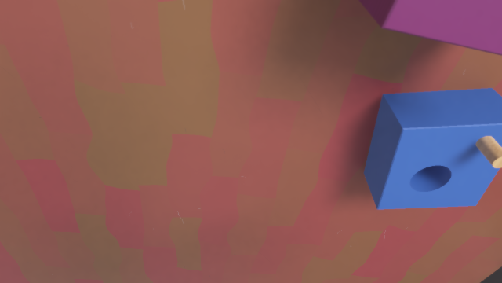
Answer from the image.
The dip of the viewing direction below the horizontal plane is 49 degrees.
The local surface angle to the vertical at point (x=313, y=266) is 90 degrees.
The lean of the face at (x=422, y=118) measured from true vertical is 0 degrees.
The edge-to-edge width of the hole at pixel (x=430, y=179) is 2 cm.
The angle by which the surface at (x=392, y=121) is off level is 90 degrees.
